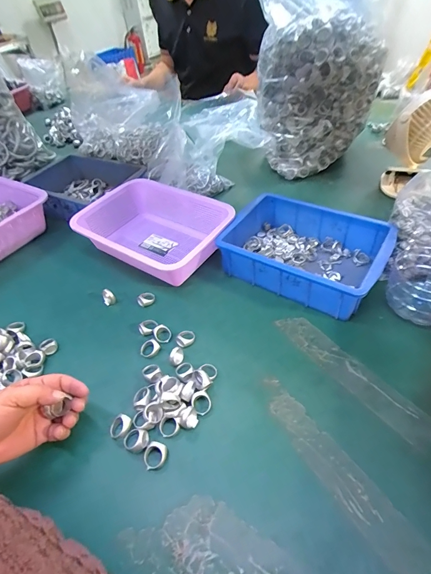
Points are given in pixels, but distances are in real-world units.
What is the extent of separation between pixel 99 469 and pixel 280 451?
205mm

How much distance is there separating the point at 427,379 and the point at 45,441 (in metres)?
0.46

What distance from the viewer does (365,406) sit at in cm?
39.4

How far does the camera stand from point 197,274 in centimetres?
58.2

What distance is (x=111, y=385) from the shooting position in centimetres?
44.4

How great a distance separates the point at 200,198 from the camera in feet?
2.10

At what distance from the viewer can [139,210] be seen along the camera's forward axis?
0.69m

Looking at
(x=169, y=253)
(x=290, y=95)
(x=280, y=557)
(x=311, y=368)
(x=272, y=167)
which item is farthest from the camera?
(x=272, y=167)

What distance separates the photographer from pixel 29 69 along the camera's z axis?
1107mm

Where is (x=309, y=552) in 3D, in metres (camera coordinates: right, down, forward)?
(0.087, 0.246, 0.304)

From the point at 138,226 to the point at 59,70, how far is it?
0.98 meters

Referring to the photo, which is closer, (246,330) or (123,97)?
(246,330)

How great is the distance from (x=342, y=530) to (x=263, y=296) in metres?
0.31

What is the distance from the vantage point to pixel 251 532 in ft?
1.04

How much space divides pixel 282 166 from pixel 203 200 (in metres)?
0.27

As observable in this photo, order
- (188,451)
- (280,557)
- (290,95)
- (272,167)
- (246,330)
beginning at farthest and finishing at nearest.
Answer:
(272,167) → (290,95) → (246,330) → (188,451) → (280,557)

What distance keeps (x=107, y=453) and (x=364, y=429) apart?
0.975ft

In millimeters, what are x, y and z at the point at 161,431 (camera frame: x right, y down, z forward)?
(-64, 173, 390)

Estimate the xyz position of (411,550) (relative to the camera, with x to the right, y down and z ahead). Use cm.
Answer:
(17.9, 24.1, 29.9)

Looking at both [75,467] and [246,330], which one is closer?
[75,467]

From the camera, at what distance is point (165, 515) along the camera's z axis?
0.33 meters

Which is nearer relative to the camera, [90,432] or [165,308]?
[90,432]

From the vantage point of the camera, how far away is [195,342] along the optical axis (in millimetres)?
480
